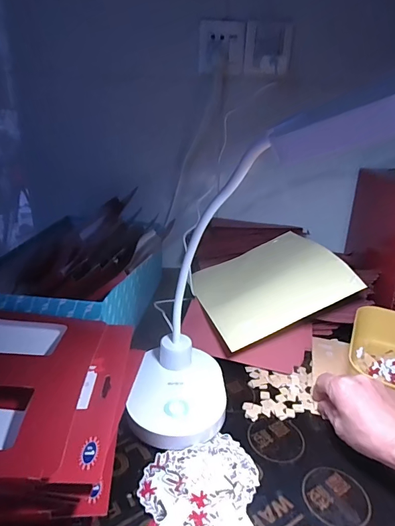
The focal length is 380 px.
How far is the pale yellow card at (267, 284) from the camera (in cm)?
61.7
